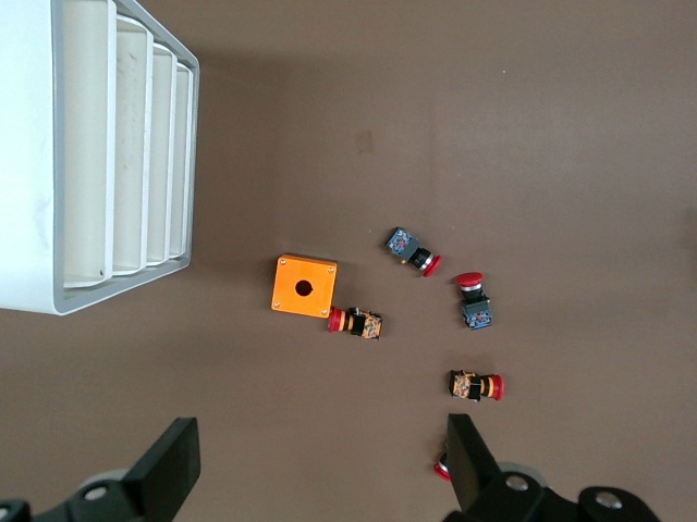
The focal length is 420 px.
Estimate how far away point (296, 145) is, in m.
0.58
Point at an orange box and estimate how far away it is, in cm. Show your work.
Location: (303, 285)
Opposite edges: (275, 281), (332, 290)
Size in the image = sqrt((332 - 275)**2 + (290 - 281)**2) = 58 px
Physical size ~ 7.5 cm
Distance = focal length * physical size / size in the image = 420 * 7.5 / 58 = 54.3 cm
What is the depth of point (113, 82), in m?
0.37
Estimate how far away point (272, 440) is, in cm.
65.1
